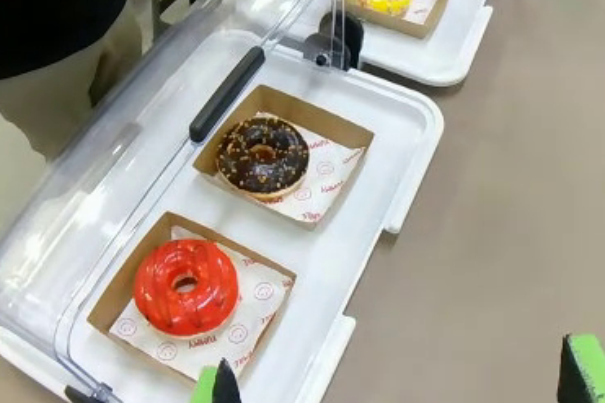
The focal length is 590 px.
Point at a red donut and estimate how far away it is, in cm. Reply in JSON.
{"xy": [186, 283], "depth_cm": 50.5}
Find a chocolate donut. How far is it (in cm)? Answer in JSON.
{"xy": [261, 155], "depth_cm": 58.6}
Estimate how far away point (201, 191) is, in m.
0.579
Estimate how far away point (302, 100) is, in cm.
62.6
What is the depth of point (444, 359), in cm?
51.5
